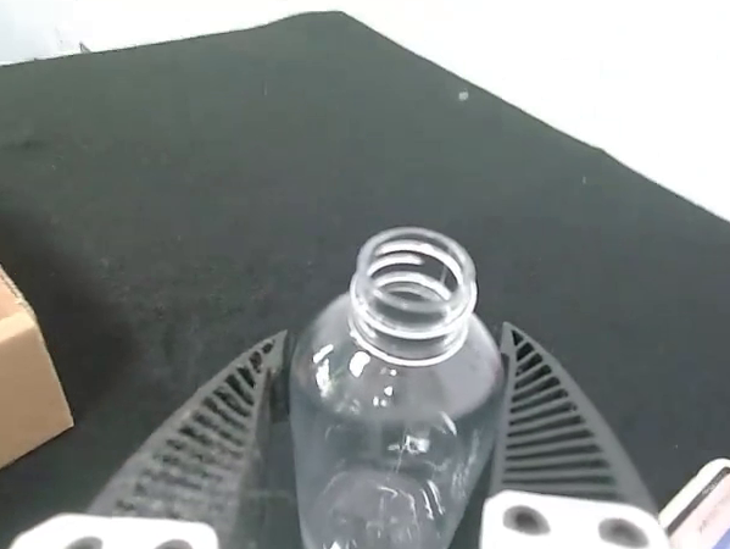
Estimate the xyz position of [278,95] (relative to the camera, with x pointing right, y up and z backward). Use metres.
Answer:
(-0.063, 0.129, -0.400)

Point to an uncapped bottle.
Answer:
(396, 403)

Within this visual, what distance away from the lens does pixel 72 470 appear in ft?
0.609

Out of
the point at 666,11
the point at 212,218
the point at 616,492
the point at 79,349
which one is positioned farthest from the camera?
the point at 666,11

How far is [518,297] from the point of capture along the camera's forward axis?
0.279 metres

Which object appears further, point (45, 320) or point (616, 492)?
point (45, 320)

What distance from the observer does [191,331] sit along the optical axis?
0.233m

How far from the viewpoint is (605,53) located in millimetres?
413

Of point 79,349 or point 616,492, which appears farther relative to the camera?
point 79,349

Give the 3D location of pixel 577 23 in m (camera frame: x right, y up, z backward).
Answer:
(0.160, 0.189, -0.420)

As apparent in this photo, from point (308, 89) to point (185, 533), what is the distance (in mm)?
381

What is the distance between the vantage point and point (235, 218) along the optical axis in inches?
11.38

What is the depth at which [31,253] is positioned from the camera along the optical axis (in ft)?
0.826

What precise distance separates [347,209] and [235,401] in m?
0.212

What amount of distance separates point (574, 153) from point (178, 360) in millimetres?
310

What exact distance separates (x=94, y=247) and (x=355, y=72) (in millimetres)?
268

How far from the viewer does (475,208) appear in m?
0.329

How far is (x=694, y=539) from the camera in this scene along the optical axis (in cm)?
19.5
